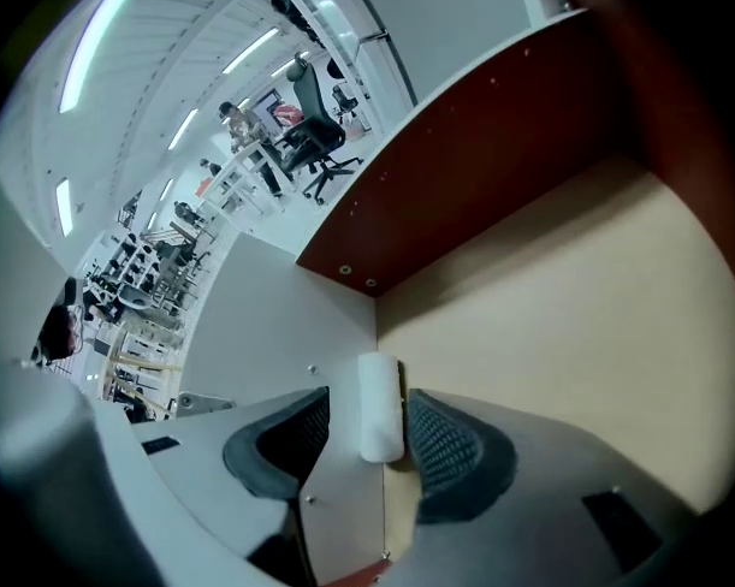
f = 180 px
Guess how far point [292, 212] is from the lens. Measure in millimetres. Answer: Around 1744 millimetres
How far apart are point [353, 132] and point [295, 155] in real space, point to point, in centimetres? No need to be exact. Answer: Around 187 centimetres
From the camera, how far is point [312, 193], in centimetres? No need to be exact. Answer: Around 171 centimetres
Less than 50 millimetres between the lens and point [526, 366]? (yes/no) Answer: No
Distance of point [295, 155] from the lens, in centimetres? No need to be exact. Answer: Around 115 centimetres
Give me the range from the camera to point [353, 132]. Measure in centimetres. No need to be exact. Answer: Around 230 centimetres
